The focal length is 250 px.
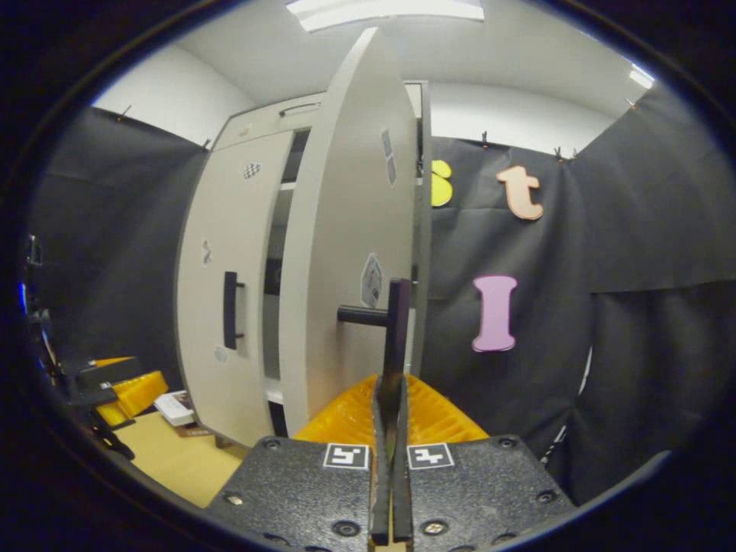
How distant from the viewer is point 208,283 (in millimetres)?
421

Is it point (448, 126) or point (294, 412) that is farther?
point (448, 126)

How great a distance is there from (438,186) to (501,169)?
303 mm

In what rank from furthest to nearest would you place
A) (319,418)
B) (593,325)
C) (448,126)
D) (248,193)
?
(448,126), (593,325), (248,193), (319,418)

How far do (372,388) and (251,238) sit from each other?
1.273 feet

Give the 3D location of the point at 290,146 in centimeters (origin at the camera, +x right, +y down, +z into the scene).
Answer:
(-16.8, -31.1, 43.6)

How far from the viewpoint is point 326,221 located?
0.354ft

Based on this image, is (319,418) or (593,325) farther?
(593,325)

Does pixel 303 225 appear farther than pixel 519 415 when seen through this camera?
No

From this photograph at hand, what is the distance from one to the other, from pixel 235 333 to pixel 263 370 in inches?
3.78

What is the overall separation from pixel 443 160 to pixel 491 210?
0.990 feet

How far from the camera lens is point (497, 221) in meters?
0.798

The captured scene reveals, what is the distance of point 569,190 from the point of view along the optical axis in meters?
0.738

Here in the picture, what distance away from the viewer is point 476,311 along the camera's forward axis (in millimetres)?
795

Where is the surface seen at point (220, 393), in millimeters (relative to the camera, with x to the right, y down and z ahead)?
(-332, 288, 411)

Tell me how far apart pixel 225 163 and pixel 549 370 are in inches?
51.79

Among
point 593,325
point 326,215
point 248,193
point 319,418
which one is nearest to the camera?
point 319,418

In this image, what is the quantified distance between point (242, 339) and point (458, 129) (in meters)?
1.211

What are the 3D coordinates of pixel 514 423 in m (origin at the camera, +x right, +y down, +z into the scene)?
(0.625, 0.731, 0.741)

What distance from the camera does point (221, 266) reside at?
16.41 inches

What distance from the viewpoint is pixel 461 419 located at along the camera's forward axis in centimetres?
7.7

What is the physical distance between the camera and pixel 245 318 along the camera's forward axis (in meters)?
0.396

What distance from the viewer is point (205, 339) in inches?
16.53
